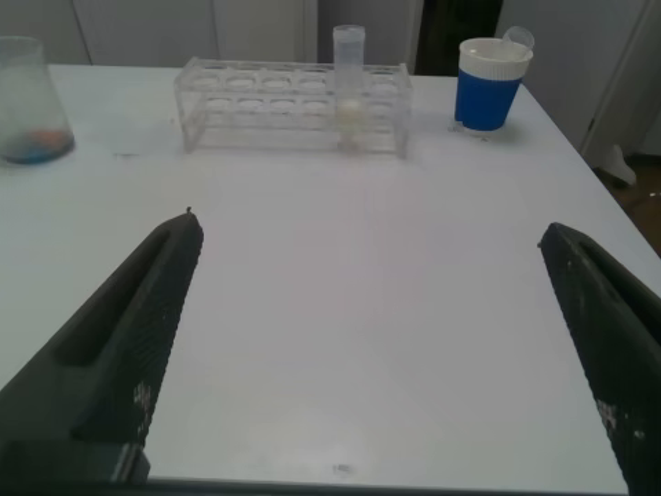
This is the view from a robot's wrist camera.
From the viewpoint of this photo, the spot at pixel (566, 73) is 1486 millimetres away.
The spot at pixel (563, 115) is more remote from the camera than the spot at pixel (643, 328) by 1489 millimetres.
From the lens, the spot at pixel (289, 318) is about 311 millimetres away.
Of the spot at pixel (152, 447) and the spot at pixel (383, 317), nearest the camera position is the spot at pixel (152, 447).
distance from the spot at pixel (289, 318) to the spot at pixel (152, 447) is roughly 114 millimetres
